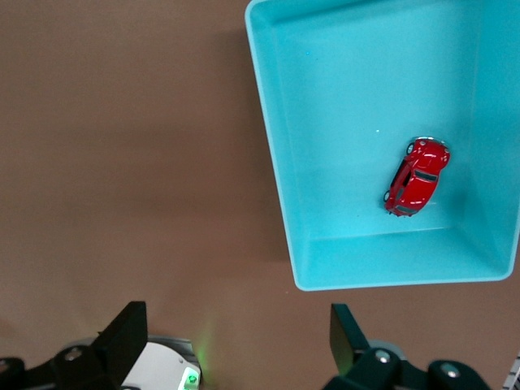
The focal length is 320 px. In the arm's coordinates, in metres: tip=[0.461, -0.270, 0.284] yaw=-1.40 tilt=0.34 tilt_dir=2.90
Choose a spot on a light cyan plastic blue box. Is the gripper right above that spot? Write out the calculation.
Light cyan plastic blue box: at (277, 147)
Spot straight below the gripper: (274, 180)
Error right in the picture ~ 0.000 m
Error up in the picture ~ 0.030 m
Picture right, in the arm's axes = (cos(yaw), sin(yaw)) = (cos(-1.40), sin(-1.40)) = (0.170, -0.985)
Picture up, in the arm's axes = (-sin(yaw), cos(yaw)) = (0.985, 0.170)
Move = error right * picture right + error up * picture up = 0.000 * (0.170, -0.985) + 0.030 * (0.985, 0.170) = (0.030, 0.005) m
New position = tip + move = (0.461, -0.270) + (0.030, 0.005) = (0.491, -0.265) m
Length of the move = sqrt(0.030**2 + 0.005**2) = 0.030 m
Lined up (within 0.02 m)? 0.030 >= 0.02, so no
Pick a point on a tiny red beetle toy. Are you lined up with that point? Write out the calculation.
Tiny red beetle toy: at (417, 176)
Spot straight below the gripper: (274, 180)
Error right in the picture ~ 0.167 m
Error up in the picture ~ -0.014 m
Picture right, in the arm's axes = (cos(yaw), sin(yaw)) = (cos(-1.40), sin(-1.40)) = (0.170, -0.985)
Picture up, in the arm's axes = (-sin(yaw), cos(yaw)) = (0.985, 0.170)
Move = error right * picture right + error up * picture up = 0.167 * (0.170, -0.985) + (-0.014) * (0.985, 0.170) = (0.015, -0.167) m
New position = tip + move = (0.461, -0.270) + (0.015, -0.167) = (0.476, -0.437) m
Length of the move = sqrt(0.015**2 + (-0.167)**2) = 0.168 m
Lined up (within 0.02 m)? 0.168 >= 0.02, so no
